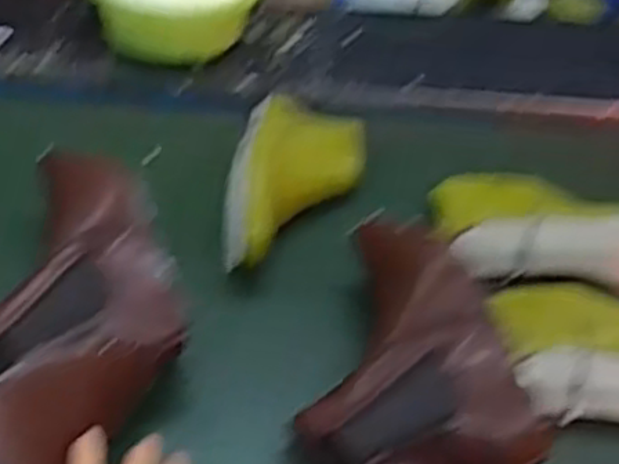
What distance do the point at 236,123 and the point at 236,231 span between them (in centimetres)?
21.9

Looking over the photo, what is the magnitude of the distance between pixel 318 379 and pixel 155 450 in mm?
193

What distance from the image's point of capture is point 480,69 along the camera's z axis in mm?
1108

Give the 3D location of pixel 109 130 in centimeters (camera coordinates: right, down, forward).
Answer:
(-21.2, -10.8, 97.8)

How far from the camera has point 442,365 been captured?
0.658m

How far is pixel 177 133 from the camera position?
0.983m

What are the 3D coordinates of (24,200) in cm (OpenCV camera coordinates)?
(-27.2, -3.0, 86.5)

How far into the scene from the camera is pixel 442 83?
1.075 meters

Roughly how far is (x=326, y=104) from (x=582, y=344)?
415mm

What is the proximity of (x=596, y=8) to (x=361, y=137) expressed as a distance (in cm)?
78.1

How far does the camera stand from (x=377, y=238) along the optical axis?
30.88 inches

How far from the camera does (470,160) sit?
0.979 meters

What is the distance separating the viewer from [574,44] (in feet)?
3.898

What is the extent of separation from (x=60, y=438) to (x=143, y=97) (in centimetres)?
52.6

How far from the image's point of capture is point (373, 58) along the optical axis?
1.111 meters

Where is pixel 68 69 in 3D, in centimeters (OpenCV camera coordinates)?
(-26.9, -18.1, 102.4)

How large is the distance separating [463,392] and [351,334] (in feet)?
0.606

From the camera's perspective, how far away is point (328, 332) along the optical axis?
81.6 cm
